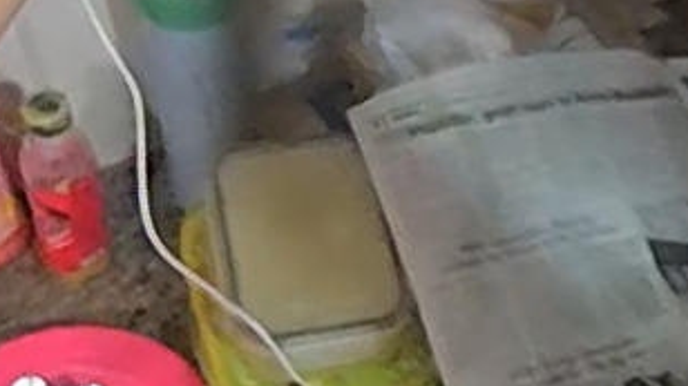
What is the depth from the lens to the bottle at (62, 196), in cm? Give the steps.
Edges: (40, 91), (83, 277)
Physical span parallel to the image plane ≈ 14.1 cm
Span in the image = √((83 − 40)² + (277 − 91)²) = 191 px
Focal length ≈ 1250 px
Depth = focal length × physical span / span in the image = 1250 × 14.1 / 191 = 92.3 cm
